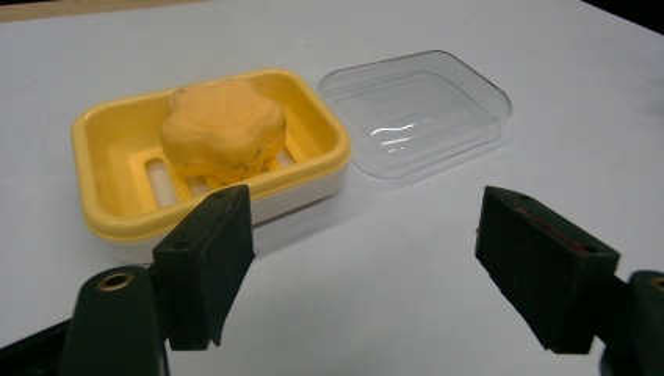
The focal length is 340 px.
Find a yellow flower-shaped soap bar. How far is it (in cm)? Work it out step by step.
Location: (224, 124)
Endpoints: (160, 131), (285, 131)
Span in the image = 285 - 160 = 125 px
Physical span ~ 6.2 cm
Depth = focal length * physical span / span in the image = 340 * 6.2 / 125 = 16.9 cm
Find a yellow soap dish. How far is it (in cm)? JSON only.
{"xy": [140, 198], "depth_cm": 17.8}
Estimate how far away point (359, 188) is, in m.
0.21
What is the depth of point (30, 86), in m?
0.24
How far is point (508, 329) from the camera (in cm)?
16.1
